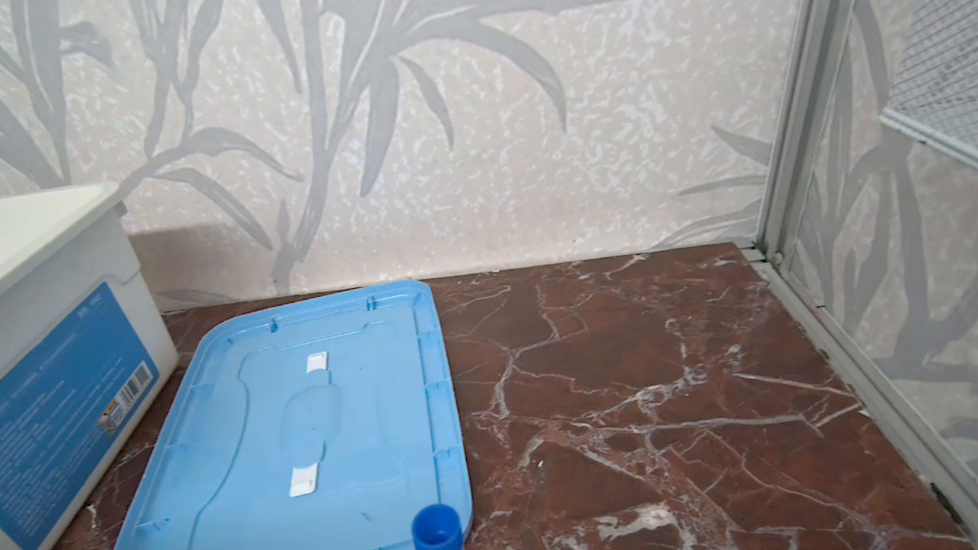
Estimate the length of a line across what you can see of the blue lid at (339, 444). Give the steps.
True size ≈ 25.1 cm
Edges: (135, 495), (457, 416)
Size in the image = √((457 − 135)² + (495 − 416)²) = 332 px
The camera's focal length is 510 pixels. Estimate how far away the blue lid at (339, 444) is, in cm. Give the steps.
Depth = focal length × true size / size in the image = 510 × 25.1 / 332 = 38.6 cm
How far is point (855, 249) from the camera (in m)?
0.499
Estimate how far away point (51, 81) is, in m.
0.527
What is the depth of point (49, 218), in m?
0.464
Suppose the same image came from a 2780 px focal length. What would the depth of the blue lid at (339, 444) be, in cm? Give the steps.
Depth = focal length × true size / size in the image = 2780 × 25.1 / 332 = 210.2 cm
